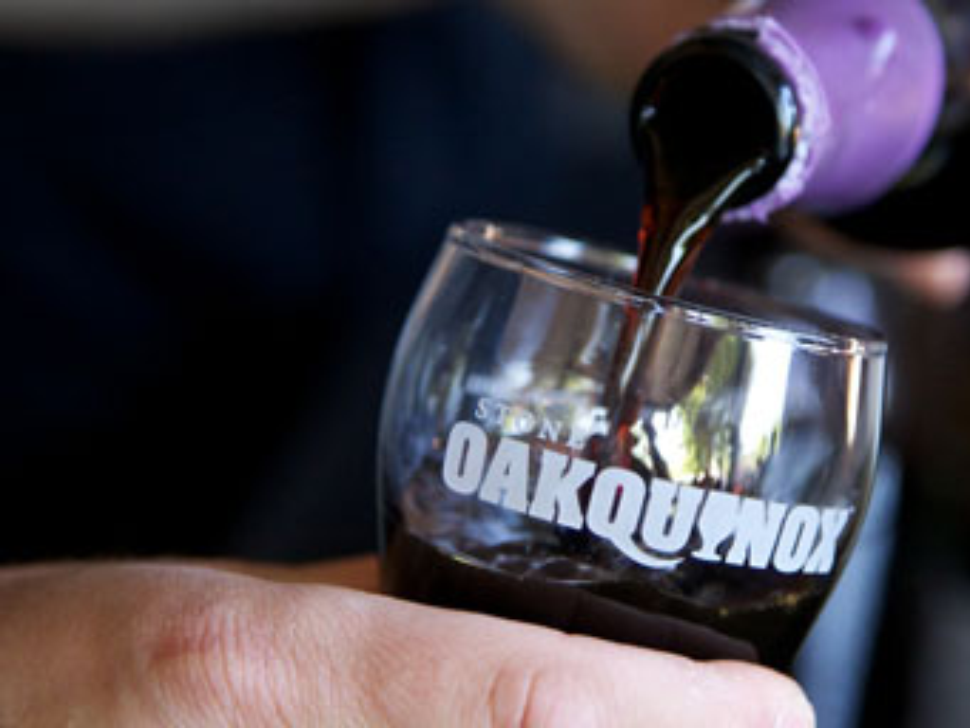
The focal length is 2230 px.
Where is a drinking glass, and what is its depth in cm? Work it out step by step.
Location: (624, 450)
Endpoints: (385, 393), (863, 507)
Size in the image = √((863 − 385)² + (507 − 393)²) = 491 px
Physical size ≈ 6.2 cm
Distance = focal length × physical size / size in the image = 2230 × 6.2 / 491 = 28.2 cm
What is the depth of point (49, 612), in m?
0.27
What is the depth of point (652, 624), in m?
0.28
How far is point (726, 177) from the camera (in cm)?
30.5
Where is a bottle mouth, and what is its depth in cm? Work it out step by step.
Location: (721, 115)
Endpoints: (655, 61), (795, 191)
Size in the image = √((795 − 655)² + (191 − 61)²) = 191 px
Physical size ≈ 2.6 cm
Distance = focal length × physical size / size in the image = 2230 × 2.6 / 191 = 30.4 cm
